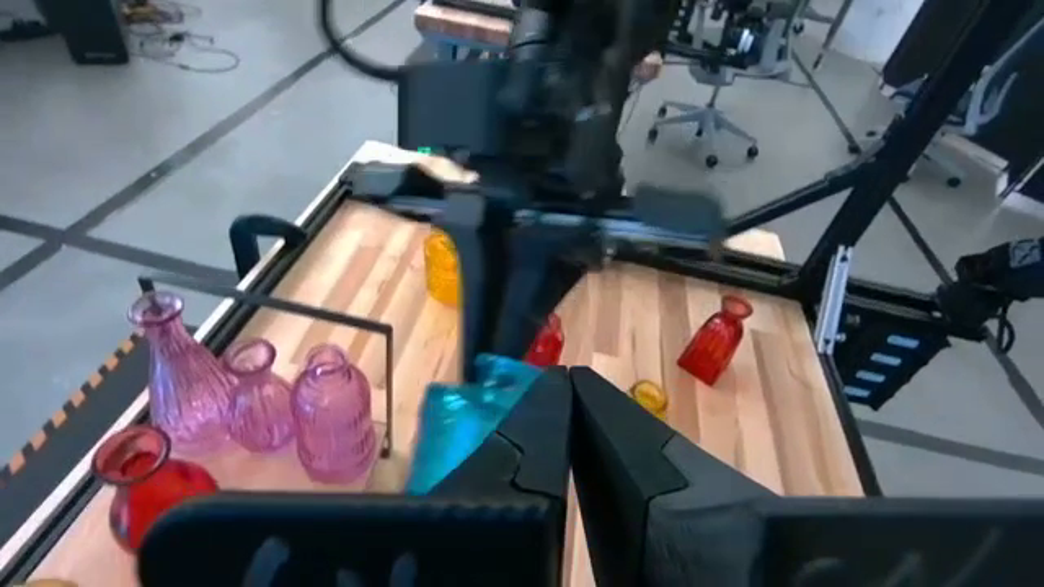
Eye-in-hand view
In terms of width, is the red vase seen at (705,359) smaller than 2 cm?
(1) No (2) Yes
1
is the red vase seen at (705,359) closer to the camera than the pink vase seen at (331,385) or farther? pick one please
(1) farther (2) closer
1
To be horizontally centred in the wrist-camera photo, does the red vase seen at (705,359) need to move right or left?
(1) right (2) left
2
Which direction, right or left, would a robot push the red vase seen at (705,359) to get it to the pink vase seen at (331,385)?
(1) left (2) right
1
